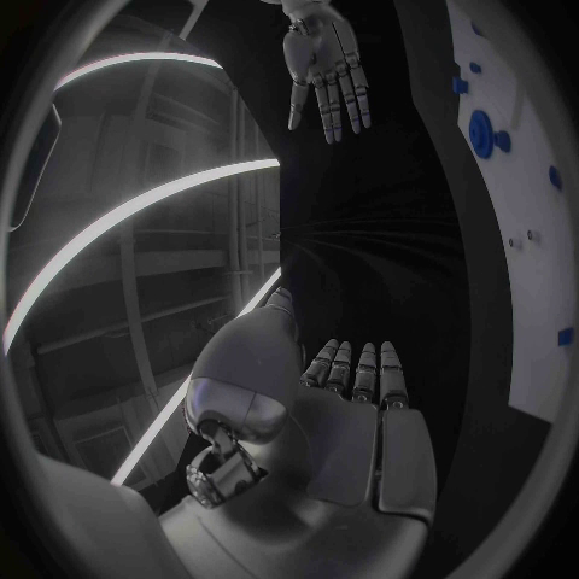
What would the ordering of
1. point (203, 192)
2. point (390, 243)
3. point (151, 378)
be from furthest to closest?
point (203, 192) > point (151, 378) > point (390, 243)

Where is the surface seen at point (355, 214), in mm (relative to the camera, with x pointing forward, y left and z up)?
(1080, -447, 439)

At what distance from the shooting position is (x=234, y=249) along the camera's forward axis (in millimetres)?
2203

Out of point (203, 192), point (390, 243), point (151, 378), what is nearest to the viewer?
point (390, 243)

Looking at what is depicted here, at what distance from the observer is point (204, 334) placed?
2453 mm

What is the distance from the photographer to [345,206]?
112.1 centimetres

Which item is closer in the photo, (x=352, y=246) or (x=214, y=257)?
(x=352, y=246)

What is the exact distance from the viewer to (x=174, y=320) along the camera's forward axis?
2066 mm

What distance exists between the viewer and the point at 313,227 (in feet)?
3.977

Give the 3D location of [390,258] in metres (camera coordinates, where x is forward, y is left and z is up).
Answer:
(0.815, -0.542, 0.143)

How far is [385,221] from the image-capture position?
0.903m

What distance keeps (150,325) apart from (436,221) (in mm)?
3095

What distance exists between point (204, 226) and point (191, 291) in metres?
0.788

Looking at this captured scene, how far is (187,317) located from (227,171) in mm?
1800

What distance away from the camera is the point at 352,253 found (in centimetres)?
96.7

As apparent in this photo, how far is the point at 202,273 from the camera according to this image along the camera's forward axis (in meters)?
2.233

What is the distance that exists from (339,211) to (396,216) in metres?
0.427

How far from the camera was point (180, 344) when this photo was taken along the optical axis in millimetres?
2157

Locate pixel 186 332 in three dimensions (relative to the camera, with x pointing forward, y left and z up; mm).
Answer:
(2223, 1657, -520)

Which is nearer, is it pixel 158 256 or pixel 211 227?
pixel 158 256

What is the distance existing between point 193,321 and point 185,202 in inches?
56.68

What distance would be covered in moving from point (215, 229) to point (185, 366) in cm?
181.2
